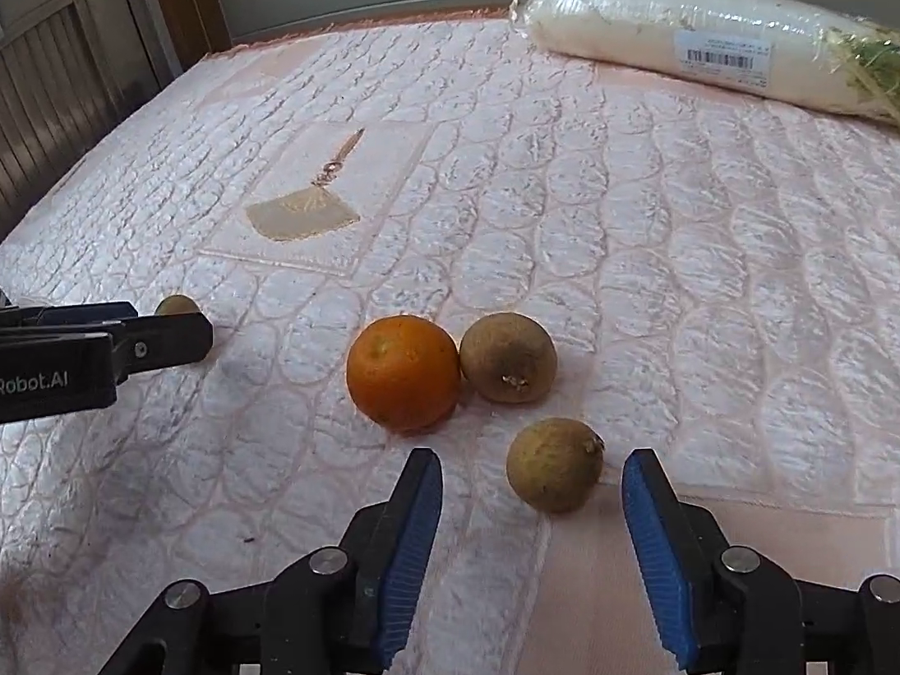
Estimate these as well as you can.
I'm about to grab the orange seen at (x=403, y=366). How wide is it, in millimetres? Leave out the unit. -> 33
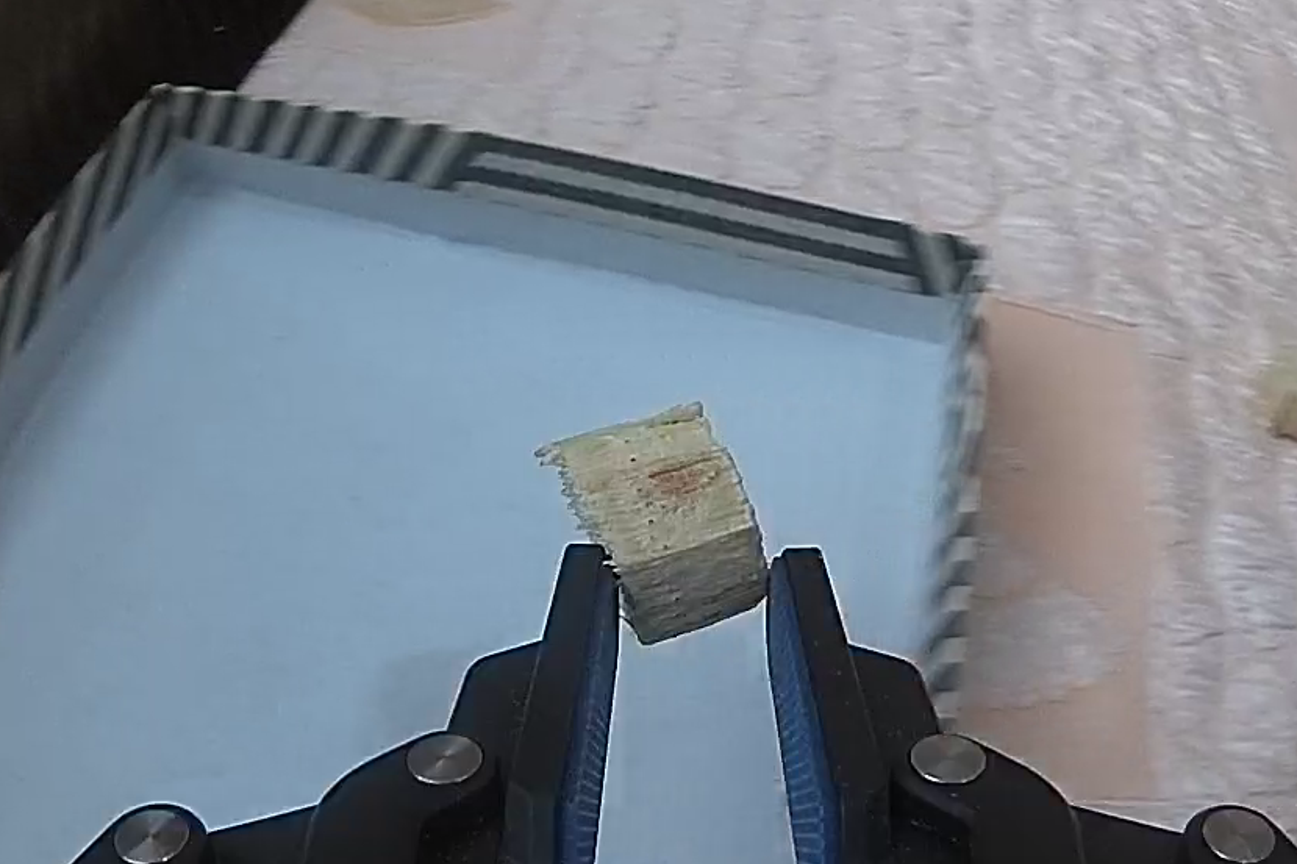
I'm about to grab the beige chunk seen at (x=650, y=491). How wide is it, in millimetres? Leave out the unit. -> 20
